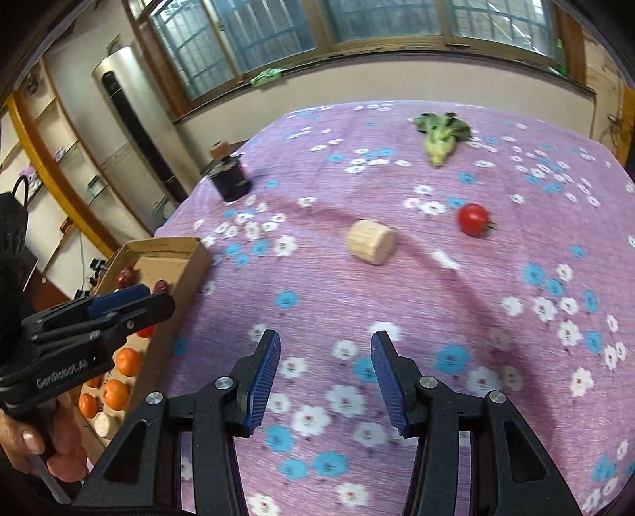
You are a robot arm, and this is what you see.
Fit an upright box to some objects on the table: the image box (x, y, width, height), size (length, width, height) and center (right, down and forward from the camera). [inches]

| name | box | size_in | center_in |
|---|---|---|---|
| red tomato | [457, 203, 37, 34] | [1.1, 1.0, 1.0] | [5.5, -1.3, 7.3] |
| beige cylindrical block | [347, 219, 50, 46] | [1.3, 1.2, 1.2] | [1.8, -0.4, 7.9] |

